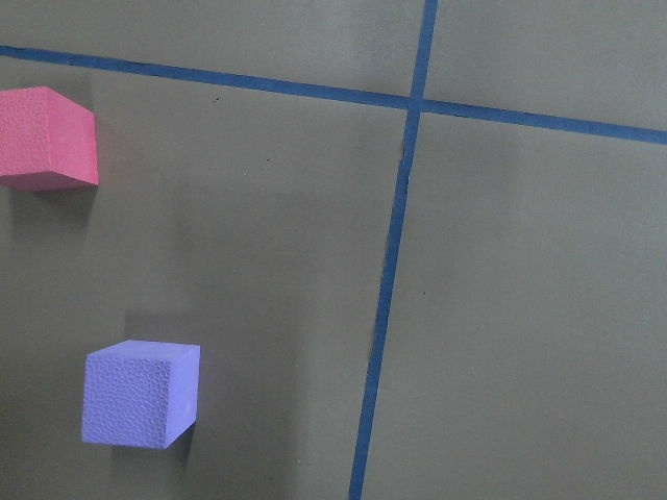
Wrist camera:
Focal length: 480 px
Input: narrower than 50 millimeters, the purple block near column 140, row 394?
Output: No
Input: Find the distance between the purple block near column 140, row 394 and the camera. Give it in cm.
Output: About 32.9 centimeters
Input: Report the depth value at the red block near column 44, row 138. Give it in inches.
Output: About 13.4 inches
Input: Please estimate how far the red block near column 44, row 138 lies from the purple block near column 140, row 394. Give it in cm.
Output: About 19.2 centimeters
